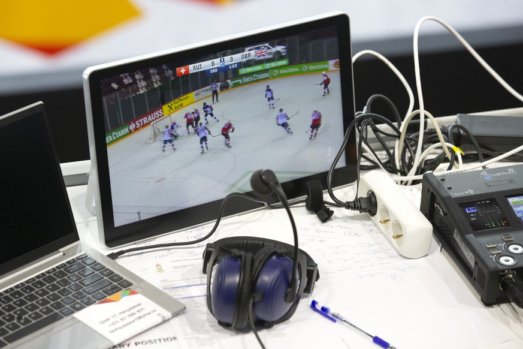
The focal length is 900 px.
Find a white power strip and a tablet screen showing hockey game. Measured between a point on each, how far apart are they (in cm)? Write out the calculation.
White power strip: pixel (397, 215), depth ≈ 124.3 cm
Tablet screen showing hockey game: pixel (219, 125), depth ≈ 127.7 cm
Gap in the image plane ≈ 27.9 cm
Depth gap = 127.7 - 124.3 = 3.4 cm
Distance = √(gap in the image plane² + depth gap²) = √(27.9² + 3.4²) = 28.1 cm
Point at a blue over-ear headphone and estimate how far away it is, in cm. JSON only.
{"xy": [257, 271], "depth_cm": 109.3}
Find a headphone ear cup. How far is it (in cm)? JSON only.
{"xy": [271, 284], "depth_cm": 108.8}
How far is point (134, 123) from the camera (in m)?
1.21
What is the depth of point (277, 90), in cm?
130.2
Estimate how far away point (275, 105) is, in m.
1.31
